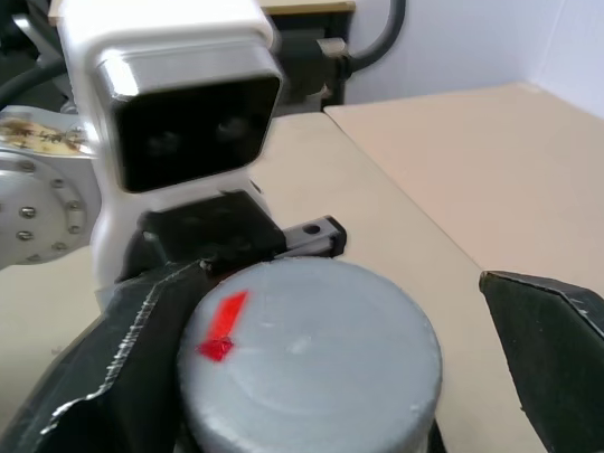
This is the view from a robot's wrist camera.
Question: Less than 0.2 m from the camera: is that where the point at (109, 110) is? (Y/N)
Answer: Y

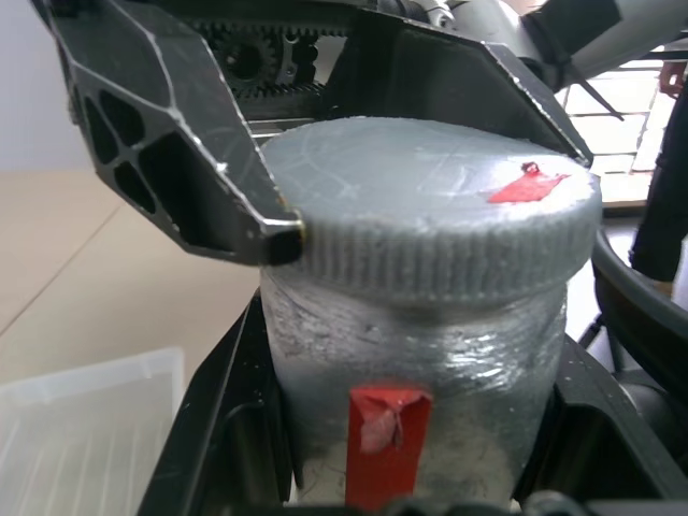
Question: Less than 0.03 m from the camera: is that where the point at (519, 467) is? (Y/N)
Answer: N

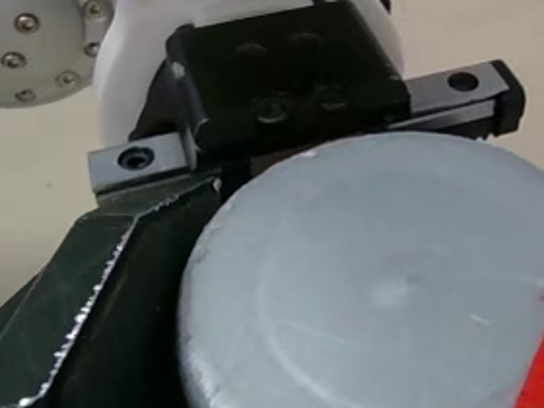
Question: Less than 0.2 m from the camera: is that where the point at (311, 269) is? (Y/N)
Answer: Y

